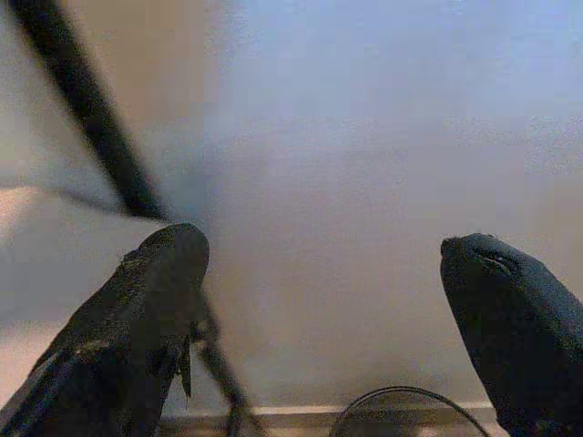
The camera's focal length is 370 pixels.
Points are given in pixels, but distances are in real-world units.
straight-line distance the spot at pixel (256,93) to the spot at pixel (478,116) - 17.0 cm.
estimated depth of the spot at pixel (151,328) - 6.8 cm.
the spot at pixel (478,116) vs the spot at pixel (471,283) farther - The spot at pixel (478,116).
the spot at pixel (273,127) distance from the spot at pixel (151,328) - 24.4 cm.
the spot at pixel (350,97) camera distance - 27.4 cm.
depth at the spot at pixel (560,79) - 26.2 cm.
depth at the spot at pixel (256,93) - 27.2 cm.
